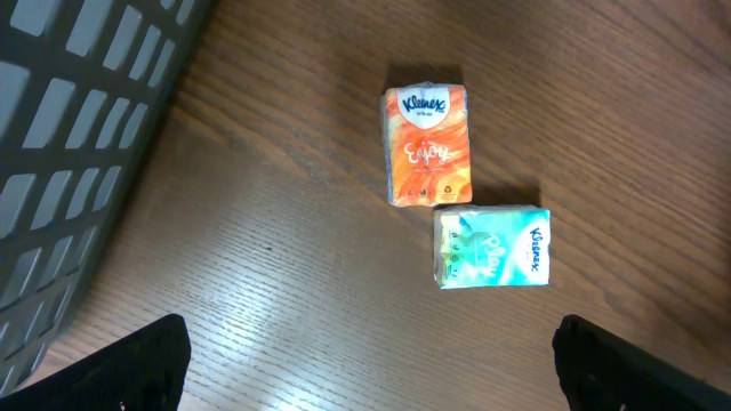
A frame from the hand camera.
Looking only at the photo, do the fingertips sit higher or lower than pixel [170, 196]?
lower
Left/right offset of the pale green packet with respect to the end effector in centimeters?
right 7.9 cm
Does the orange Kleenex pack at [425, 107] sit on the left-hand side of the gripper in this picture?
no
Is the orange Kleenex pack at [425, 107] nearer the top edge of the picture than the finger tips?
yes
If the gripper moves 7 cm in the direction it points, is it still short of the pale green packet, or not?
yes
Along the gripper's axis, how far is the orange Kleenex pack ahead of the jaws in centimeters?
approximately 16.2 cm
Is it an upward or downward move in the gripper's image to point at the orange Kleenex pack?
up
